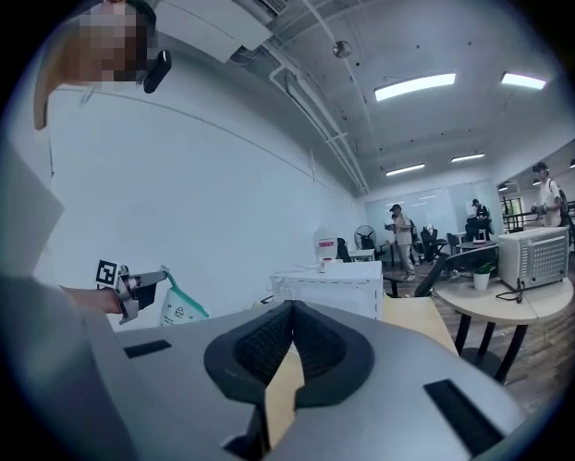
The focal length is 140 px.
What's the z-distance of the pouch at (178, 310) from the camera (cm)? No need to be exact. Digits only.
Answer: 31
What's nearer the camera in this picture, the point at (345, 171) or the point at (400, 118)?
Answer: point at (400, 118)
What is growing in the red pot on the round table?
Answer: A green plant, but the pot is white.
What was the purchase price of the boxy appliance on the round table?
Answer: The price of the appliance cannot be determined from the photo.
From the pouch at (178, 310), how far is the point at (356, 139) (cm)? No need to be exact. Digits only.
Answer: 450
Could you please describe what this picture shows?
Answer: The picture is a wide-angle view of a bright indoor workspace with white walls, several people in the background, a round table on the right, and a gripper holding a bag with teal trim on the left.
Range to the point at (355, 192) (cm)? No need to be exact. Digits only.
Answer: 492
